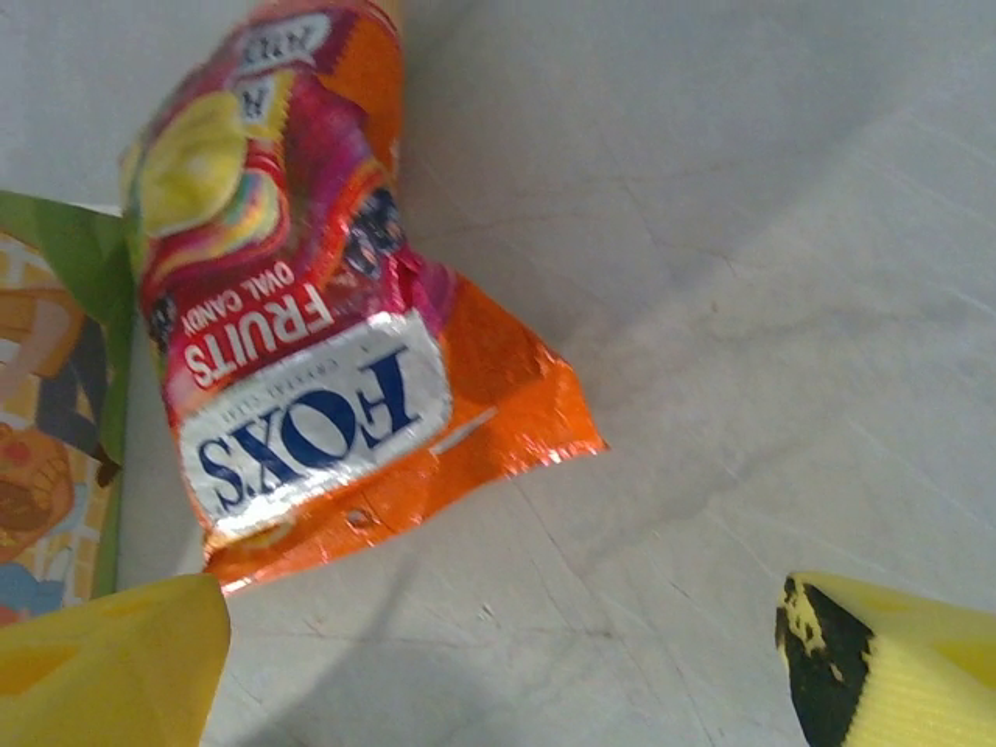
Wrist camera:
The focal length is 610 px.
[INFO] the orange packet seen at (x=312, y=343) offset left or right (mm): left by 45
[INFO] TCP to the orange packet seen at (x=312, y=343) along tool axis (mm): 69
